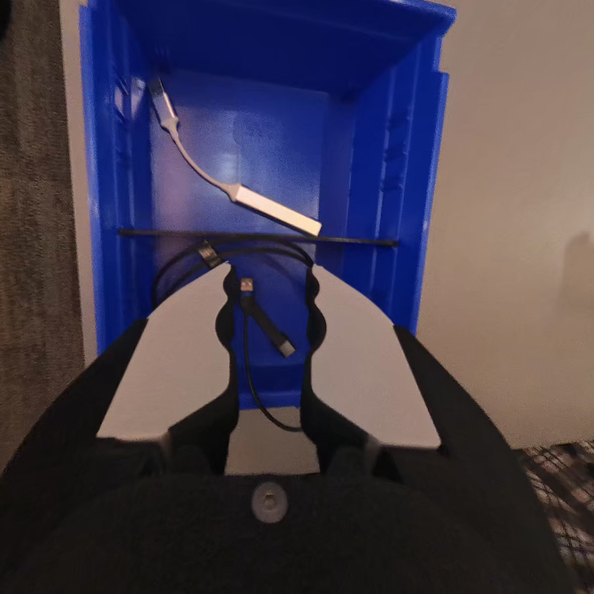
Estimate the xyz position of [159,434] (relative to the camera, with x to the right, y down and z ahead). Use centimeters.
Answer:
(-2.9, 2.8, 6.1)

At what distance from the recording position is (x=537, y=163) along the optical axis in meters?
0.359

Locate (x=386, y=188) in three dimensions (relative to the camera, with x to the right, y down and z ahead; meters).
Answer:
(0.071, -0.089, 0.252)

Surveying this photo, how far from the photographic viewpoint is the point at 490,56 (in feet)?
1.039

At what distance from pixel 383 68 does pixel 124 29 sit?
0.186 m

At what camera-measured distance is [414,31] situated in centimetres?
20.4

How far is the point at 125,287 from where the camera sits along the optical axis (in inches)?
7.87

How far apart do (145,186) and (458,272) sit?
1.095 ft

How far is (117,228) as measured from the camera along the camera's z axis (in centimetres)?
18.2

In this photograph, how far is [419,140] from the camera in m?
0.219

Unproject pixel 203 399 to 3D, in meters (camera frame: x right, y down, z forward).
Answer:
(-0.022, 0.023, 0.069)

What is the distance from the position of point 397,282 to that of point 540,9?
0.332 meters

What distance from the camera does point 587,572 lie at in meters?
0.391

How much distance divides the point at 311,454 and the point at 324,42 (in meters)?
0.386

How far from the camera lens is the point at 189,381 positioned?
7.3 centimetres

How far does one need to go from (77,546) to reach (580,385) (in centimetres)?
59.0

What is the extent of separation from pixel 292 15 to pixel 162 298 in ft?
0.753

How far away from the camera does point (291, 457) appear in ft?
1.144
